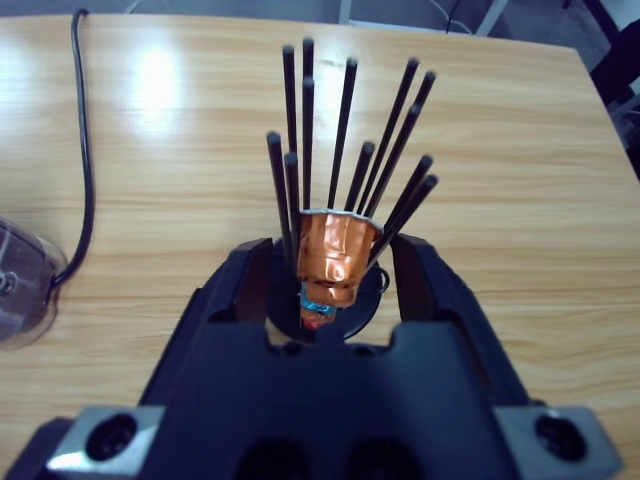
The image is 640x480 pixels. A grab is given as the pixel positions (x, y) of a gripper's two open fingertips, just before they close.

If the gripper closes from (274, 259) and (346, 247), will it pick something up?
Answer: No

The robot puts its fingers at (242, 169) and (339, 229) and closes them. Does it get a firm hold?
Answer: Yes

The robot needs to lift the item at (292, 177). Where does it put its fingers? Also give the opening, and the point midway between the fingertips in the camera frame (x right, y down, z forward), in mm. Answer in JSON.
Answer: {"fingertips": [[253, 209], [321, 196]], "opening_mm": 31, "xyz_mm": [-18, -23, 134]}

